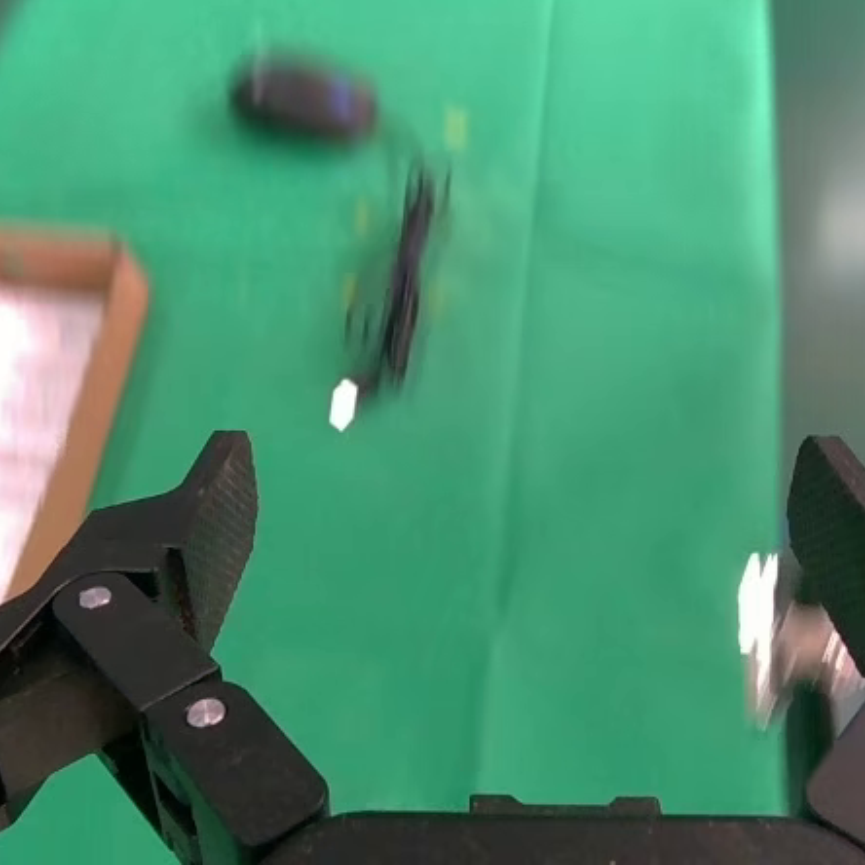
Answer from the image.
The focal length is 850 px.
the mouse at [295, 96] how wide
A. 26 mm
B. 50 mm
B
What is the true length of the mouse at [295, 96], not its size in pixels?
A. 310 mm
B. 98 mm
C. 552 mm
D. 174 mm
B
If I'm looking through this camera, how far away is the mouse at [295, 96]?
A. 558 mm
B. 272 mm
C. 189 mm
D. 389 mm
A
